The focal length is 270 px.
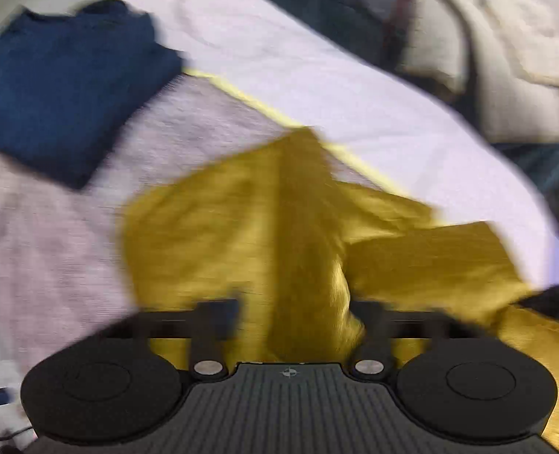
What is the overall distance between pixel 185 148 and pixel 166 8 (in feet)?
1.222

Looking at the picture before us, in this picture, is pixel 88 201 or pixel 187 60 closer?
pixel 88 201

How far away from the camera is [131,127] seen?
0.332m

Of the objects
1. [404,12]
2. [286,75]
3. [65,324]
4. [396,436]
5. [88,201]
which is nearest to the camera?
[396,436]

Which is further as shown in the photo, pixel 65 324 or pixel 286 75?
pixel 286 75

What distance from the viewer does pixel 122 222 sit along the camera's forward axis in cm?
28.0

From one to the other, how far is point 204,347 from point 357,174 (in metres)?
0.270

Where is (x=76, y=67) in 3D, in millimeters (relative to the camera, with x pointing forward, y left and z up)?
(294, 332, 255)

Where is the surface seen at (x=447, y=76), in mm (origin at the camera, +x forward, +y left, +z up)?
(384, -311, 280)

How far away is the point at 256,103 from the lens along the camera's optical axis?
0.335 m

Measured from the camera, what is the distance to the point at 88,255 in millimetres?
275

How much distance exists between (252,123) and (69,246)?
0.287 m

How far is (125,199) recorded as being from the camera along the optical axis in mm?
298

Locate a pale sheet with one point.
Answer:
(352, 93)

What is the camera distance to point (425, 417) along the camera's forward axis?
0.037 m

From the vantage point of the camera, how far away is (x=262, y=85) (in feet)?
1.137

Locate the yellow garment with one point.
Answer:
(224, 222)

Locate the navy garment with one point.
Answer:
(59, 93)

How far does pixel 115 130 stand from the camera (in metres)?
0.313

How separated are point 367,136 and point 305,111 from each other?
8.5 centimetres
